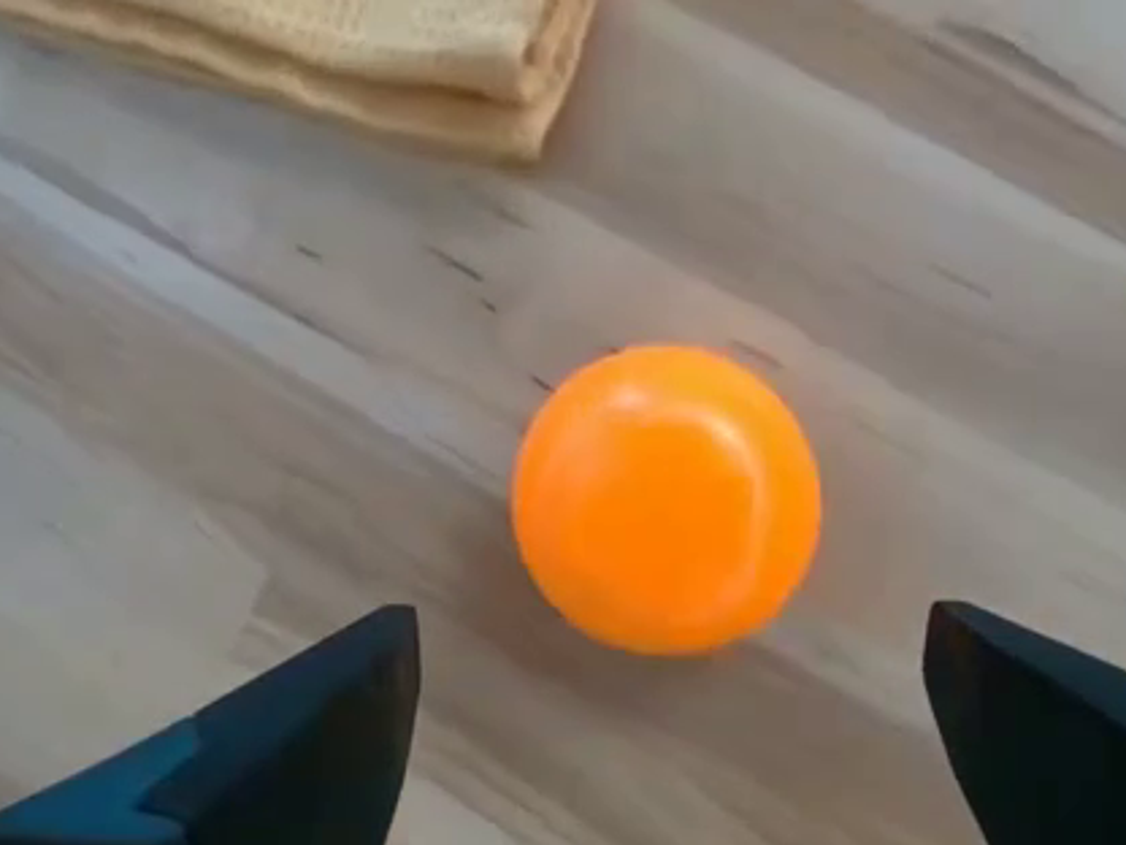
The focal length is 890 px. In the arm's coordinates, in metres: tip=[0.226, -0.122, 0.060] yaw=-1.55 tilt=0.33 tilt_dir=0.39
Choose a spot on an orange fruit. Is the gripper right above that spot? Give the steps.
Orange fruit: pixel (667, 499)
Going straight down, the gripper lands at: (679, 596)
Error right in the picture ≈ -0.003 m
Error up in the picture ≈ 0.016 m
Picture right, in the arm's axes = (cos(yaw), sin(yaw)) = (cos(-1.55), sin(-1.55)) = (0.021, -1.000)
Picture up, in the arm's axes = (-sin(yaw), cos(yaw)) = (1.000, 0.021)
Move = error right * picture right + error up * picture up = -0.003 * (0.021, -1.000) + 0.016 * (1.000, 0.021) = (0.016, 0.003) m
New position = tip + move = (0.226, -0.122) + (0.016, 0.003) = (0.242, -0.119) m
Length of the move = sqrt(0.016^2 + 0.003^2) = 0.016 m
Lined up (within 0.02 m)? 0.016 < 0.02, so yes
